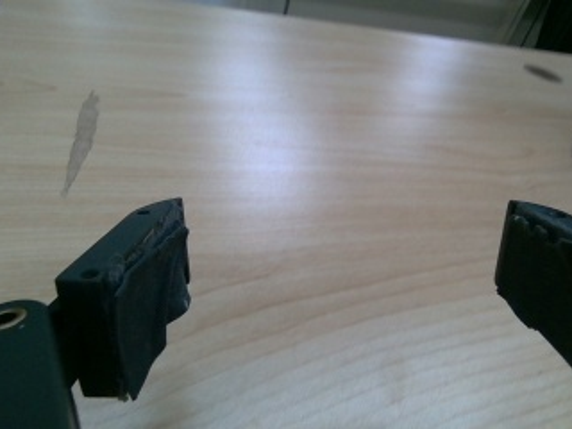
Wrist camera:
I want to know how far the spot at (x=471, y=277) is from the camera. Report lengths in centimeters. 17.2 cm
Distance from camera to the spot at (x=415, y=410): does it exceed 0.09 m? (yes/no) Yes
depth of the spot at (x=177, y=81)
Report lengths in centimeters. 26.0 cm
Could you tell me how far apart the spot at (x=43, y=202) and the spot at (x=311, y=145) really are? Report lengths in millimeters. 139 mm
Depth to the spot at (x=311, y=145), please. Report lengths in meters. 0.231 m
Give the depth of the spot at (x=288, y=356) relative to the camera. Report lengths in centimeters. 13.0 cm
